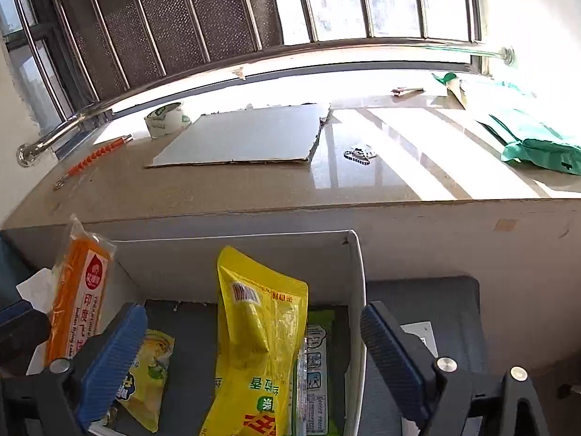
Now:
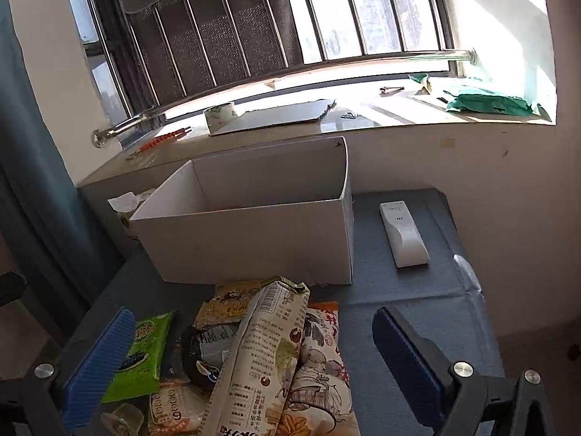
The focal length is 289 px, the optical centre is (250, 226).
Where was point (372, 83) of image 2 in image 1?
[377, 72]
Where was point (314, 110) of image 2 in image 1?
[300, 132]
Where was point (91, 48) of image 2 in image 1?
[14, 38]
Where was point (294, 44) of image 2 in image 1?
[270, 17]
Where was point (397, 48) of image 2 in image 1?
[415, 31]
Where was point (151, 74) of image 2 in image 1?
[87, 62]
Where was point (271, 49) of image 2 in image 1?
[239, 24]
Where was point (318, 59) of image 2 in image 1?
[303, 36]
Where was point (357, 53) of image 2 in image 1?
[359, 31]
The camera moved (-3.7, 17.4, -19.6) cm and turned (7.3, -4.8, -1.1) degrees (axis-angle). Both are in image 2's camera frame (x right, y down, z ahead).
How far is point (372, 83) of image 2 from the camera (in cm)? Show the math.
Match in image 1: (377, 72)
Lens distortion: too large to triangulate
Estimated depth ≈ 79.9 cm
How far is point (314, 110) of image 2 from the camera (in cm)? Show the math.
Match in image 1: (300, 132)
Lens distortion: too large to triangulate
Estimated depth ≈ 60.1 cm
